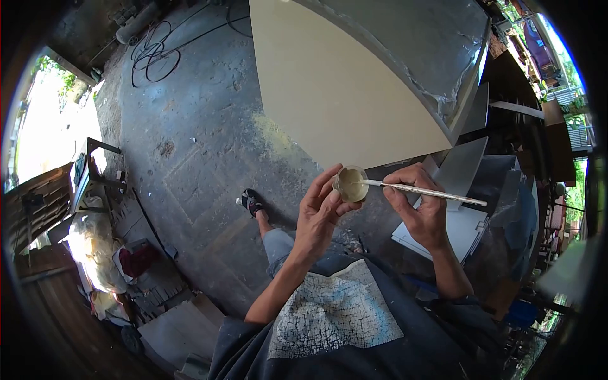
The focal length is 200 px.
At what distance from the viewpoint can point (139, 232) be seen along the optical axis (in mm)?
1188

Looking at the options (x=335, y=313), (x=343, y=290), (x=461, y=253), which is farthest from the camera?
(x=461, y=253)

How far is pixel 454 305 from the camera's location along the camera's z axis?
0.221 metres

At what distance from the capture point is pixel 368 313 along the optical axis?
0.253 metres

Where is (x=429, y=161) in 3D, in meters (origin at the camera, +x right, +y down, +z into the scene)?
(1.099, -0.282, 1.438)

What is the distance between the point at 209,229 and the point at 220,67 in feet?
4.336

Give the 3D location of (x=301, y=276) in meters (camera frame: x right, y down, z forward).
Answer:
(-0.004, 0.151, 0.333)

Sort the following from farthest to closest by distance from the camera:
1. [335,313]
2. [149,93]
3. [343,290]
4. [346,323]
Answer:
[149,93]
[343,290]
[335,313]
[346,323]

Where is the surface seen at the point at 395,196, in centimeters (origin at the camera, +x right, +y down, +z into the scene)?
(11.9, 0.5, 23.5)

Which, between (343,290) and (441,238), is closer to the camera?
(441,238)

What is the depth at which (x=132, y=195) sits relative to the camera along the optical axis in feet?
3.926

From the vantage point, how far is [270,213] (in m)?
1.306

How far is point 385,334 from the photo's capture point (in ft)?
0.633

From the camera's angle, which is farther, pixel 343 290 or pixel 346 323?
pixel 343 290

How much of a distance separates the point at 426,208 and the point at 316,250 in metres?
0.184

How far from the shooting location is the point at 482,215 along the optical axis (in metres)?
0.893

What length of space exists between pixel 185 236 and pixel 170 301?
70.6cm

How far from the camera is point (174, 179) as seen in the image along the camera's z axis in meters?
1.228

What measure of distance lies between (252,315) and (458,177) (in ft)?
4.884

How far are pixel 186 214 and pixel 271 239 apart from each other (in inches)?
34.18

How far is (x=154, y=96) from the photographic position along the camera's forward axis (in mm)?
1197

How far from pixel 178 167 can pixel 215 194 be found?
15.15 inches

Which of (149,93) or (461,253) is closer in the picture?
(461,253)
